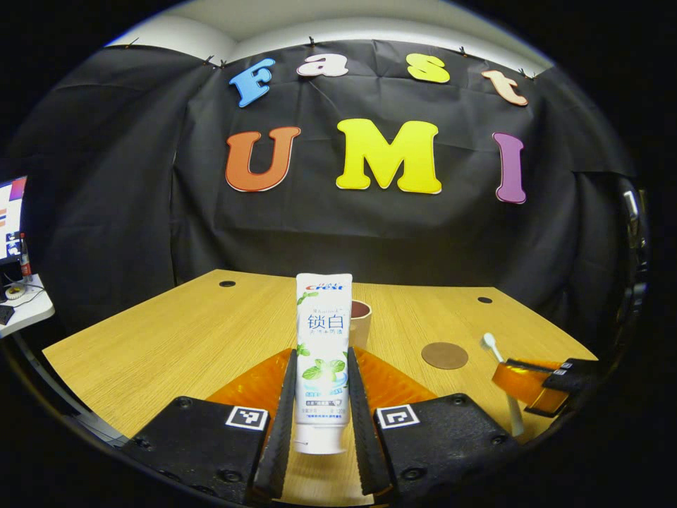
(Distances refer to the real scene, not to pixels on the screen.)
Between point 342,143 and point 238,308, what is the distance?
2.133 feet

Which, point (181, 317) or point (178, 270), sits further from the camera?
point (178, 270)

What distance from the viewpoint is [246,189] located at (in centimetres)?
71.9

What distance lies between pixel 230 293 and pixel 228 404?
0.55m

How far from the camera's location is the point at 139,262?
580 mm

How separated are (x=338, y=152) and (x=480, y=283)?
0.71 metres

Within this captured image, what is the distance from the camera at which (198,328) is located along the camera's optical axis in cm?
35.7

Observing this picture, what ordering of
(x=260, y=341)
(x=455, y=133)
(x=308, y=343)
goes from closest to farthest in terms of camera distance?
(x=308, y=343) → (x=260, y=341) → (x=455, y=133)

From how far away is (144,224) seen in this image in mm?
586

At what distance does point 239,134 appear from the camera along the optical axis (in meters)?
0.69

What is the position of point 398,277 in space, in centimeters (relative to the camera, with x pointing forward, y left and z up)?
(71.6, -19.8, -8.6)

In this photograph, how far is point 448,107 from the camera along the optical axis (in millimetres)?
589

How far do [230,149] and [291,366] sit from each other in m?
0.87

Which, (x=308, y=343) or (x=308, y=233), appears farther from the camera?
(x=308, y=233)

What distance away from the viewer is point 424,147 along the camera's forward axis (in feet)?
2.07

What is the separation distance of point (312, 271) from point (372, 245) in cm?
22.1

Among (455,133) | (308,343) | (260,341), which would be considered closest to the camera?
(308,343)

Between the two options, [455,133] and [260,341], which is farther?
[455,133]

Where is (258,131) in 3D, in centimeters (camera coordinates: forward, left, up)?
(69.7, 29.1, 52.8)

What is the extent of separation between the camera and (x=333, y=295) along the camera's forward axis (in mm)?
127

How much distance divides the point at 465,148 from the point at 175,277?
4.010 feet

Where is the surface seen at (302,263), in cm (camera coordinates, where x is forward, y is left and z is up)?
(74.3, 12.1, -3.6)

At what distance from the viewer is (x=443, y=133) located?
611 millimetres
